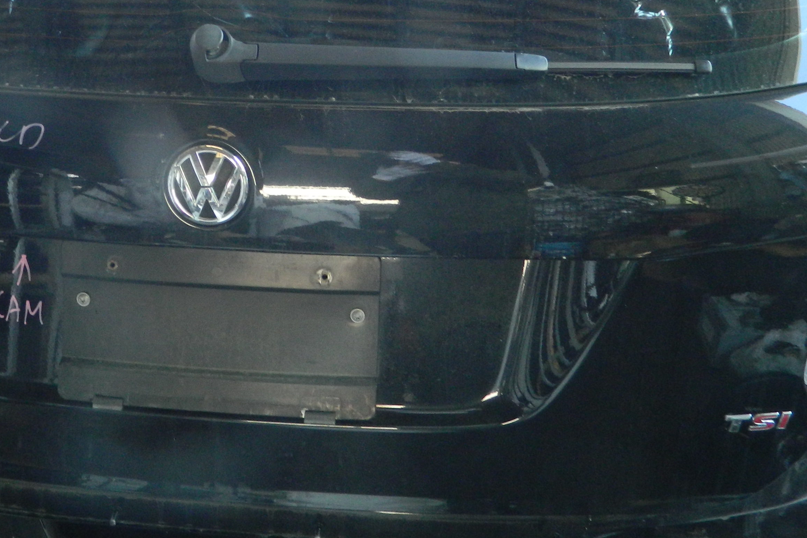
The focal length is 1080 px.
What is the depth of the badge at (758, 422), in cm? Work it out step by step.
Edge pixels: (724, 419), (793, 414)
True size: about 6.8 cm
Size in pixels = sqrt((793 - 724)^2 + (419 - 414)^2) = 69 px
Distance from the camera = focal length * true size / size in pixels = 1080 * 6.8 / 69 = 106.4 cm
